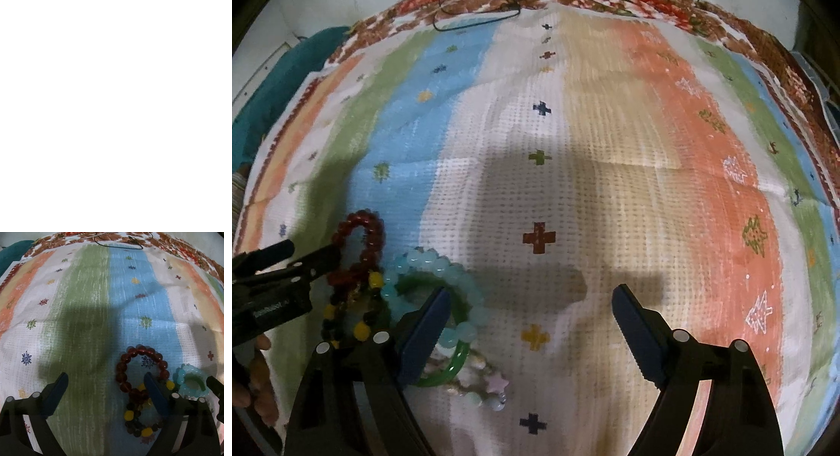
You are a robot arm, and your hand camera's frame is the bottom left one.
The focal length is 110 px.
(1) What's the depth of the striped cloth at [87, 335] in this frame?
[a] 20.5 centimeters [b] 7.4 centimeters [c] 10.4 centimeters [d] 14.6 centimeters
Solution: d
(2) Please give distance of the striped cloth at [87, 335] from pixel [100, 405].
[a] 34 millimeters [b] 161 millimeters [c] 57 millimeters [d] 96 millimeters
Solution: d
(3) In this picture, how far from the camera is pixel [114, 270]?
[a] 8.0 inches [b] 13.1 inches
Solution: a
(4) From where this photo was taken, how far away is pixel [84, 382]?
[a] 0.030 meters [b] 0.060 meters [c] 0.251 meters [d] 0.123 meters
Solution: d
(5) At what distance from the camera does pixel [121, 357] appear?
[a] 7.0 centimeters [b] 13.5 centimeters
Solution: b
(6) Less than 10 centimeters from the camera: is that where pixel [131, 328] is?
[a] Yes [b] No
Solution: b
